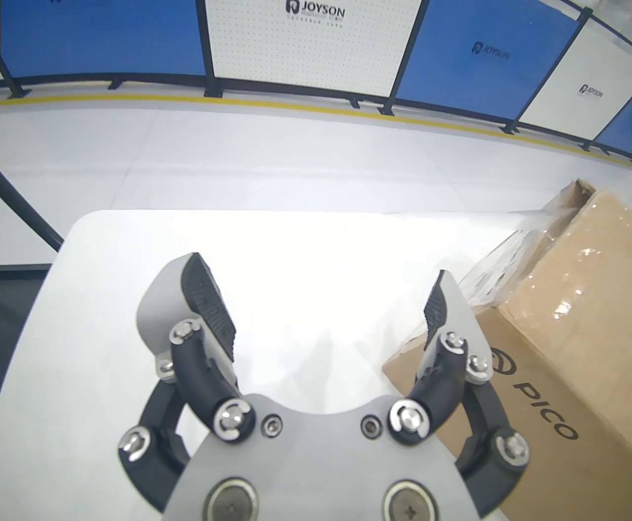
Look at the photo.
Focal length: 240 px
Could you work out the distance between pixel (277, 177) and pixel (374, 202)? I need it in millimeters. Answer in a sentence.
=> A string stretched from pixel (277, 177) to pixel (374, 202) would measure 595 millimeters.
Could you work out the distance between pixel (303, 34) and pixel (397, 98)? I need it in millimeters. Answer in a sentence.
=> A string stretched from pixel (303, 34) to pixel (397, 98) would measure 978 millimeters.
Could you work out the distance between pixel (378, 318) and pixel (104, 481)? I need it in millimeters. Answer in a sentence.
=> A string stretched from pixel (378, 318) to pixel (104, 481) would measure 286 millimeters.
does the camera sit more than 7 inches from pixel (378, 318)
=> Yes
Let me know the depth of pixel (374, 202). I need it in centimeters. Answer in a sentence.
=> Pixel (374, 202) sits 141.6 centimeters from the camera.
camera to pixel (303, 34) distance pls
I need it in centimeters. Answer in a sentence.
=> Seen from the camera, pixel (303, 34) lies at a depth of 160.9 centimeters.
